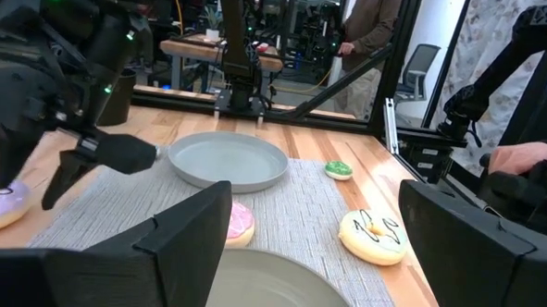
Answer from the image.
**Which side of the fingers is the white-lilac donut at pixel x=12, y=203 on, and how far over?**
Left: 29.0 centimetres

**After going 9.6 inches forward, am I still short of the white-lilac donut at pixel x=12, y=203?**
No

